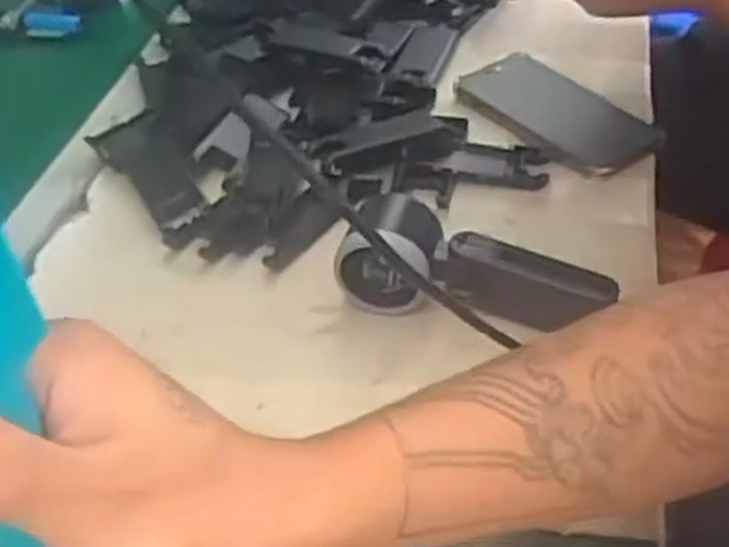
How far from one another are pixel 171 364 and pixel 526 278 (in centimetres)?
22.0

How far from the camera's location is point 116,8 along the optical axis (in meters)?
0.940

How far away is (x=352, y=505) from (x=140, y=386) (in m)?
0.082

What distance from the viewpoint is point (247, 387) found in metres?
0.579

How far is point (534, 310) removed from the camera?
561 millimetres

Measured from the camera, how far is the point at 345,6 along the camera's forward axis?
34.85 inches

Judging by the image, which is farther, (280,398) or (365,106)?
(365,106)

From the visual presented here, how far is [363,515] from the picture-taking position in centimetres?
31.6

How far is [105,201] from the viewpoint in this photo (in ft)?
2.234

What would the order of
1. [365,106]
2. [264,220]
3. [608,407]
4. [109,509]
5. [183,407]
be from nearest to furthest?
1. [109,509]
2. [183,407]
3. [608,407]
4. [264,220]
5. [365,106]

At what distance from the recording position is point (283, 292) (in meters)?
0.607

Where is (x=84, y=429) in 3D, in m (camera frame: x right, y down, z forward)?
(-0.077, 0.043, 0.269)

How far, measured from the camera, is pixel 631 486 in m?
0.367

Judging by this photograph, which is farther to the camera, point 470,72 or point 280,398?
point 470,72

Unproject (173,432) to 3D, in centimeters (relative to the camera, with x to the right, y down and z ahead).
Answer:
(-5.5, 4.6, 27.8)

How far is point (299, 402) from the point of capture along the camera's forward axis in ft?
1.857

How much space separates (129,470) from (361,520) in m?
0.086

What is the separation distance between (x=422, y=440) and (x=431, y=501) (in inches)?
0.85

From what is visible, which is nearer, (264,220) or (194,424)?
(194,424)

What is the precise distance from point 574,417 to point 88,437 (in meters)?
0.174

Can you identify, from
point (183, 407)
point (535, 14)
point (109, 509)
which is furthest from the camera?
point (535, 14)

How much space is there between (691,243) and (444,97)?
0.637 meters

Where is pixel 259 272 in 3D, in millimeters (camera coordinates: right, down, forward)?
(-67, -1, 619)
